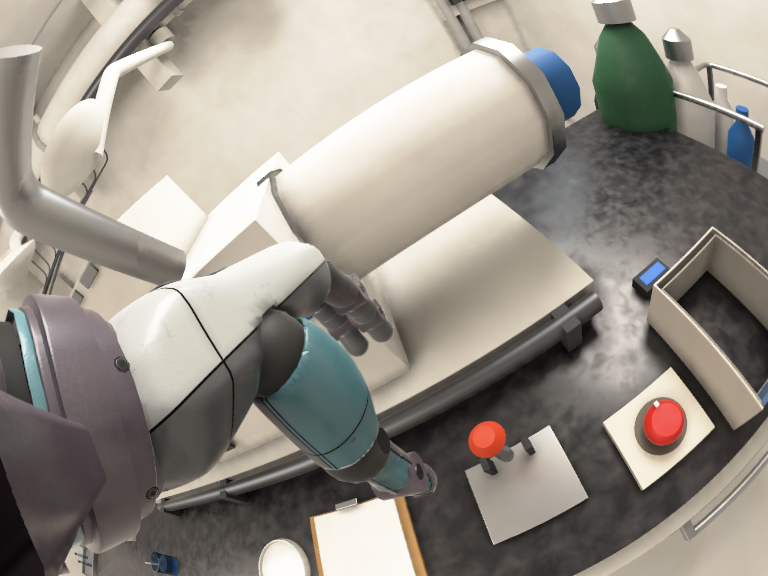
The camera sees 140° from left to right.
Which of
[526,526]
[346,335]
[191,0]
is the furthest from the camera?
[191,0]

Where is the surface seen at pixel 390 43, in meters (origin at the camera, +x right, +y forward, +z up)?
(0.054, 2.055, 2.016)

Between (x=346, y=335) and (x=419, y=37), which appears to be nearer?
(x=346, y=335)

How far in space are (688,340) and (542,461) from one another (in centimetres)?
33.7

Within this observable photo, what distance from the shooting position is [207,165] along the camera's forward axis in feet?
7.624

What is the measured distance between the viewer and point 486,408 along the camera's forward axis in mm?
586

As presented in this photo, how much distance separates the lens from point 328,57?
6.684 feet

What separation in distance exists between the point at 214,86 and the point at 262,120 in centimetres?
53.2

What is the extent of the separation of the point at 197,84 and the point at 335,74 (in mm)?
1160

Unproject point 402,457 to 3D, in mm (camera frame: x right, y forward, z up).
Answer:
(9, 132, -79)

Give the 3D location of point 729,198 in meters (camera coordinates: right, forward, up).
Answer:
(0.929, 0.450, 0.241)

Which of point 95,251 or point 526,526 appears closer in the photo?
point 95,251

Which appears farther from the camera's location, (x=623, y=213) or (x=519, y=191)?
(x=519, y=191)

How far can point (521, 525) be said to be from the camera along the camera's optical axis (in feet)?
1.279

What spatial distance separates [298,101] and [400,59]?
0.925 meters

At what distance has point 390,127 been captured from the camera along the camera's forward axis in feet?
1.531

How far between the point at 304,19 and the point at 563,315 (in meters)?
2.681

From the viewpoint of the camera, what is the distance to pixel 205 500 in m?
0.712

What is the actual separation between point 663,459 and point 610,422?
0.126 metres

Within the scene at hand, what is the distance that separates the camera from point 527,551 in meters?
0.361

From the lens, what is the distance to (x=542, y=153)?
505 millimetres

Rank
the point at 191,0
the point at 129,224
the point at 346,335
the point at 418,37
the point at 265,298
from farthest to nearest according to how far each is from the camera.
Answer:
the point at 418,37, the point at 191,0, the point at 129,224, the point at 346,335, the point at 265,298

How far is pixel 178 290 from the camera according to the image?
0.237 feet
